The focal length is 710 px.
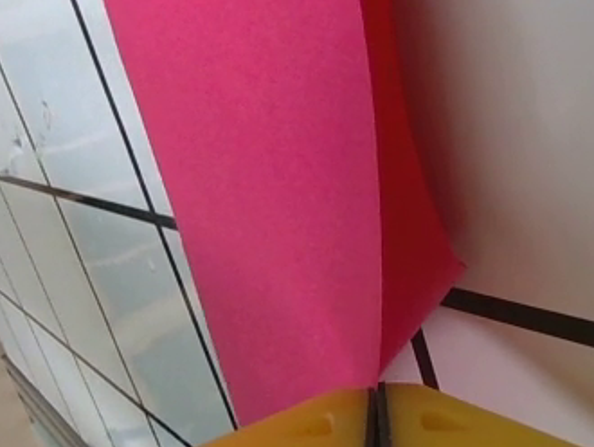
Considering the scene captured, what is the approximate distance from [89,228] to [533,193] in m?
0.20

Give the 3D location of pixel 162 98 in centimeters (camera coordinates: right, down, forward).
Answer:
(-2.8, -2.7, 15.3)

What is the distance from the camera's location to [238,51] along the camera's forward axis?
0.12m

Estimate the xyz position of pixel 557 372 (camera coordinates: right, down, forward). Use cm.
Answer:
(3.5, 2.0, 9.5)

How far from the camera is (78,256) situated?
292 mm

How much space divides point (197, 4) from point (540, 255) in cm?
7.3

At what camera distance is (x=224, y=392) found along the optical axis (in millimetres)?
216

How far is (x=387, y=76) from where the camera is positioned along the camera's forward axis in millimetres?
92

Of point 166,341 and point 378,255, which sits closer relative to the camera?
point 378,255

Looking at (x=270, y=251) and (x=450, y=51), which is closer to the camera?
(x=450, y=51)

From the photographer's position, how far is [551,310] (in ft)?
0.30

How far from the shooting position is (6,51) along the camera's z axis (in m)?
0.25

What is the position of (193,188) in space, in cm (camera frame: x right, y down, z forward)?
(-2.3, -0.8, 16.0)

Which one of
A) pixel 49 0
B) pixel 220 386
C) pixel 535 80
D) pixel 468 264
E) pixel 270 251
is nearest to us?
pixel 535 80

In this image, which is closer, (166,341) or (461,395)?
(461,395)

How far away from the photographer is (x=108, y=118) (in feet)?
0.64

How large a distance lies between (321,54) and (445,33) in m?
0.02

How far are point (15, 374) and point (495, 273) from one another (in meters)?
0.67

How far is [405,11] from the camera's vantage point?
0.09m

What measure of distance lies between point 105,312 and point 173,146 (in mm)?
154

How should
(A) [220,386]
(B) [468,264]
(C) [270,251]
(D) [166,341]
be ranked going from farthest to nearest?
1. (D) [166,341]
2. (A) [220,386]
3. (C) [270,251]
4. (B) [468,264]

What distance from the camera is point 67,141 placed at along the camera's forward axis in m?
0.23

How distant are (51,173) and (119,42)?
12.4 centimetres
